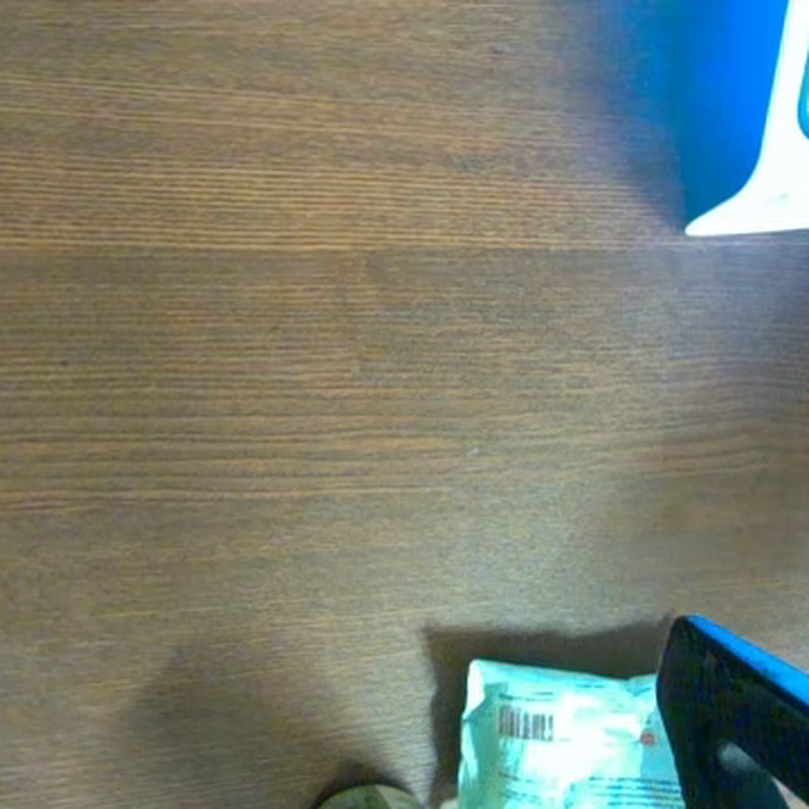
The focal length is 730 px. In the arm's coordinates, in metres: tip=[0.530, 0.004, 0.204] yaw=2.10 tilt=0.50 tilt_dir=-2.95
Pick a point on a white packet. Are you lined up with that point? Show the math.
White packet: at (565, 742)
Going straight down, the gripper lands at: (211, 490)
Error right in the picture ~ 0.147 m
Error up in the picture ~ -0.105 m
Picture right, in the arm's axes = (cos(yaw), sin(yaw)) = (cos(2.10), sin(2.10)) = (-0.505, 0.863)
Picture up, in the arm's axes = (-sin(yaw), cos(yaw)) = (-0.863, -0.505)
Move = error right * picture right + error up * picture up = 0.147 * (-0.505, 0.863) + (-0.105) * (-0.863, -0.505) = (0.016, 0.180) m
New position = tip + move = (0.530, 0.004) + (0.016, 0.180) = (0.546, 0.184) m
Length of the move = sqrt(0.016**2 + 0.180**2) = 0.181 m
Lined up (within 0.02 m)? 0.181 >= 0.02, so no
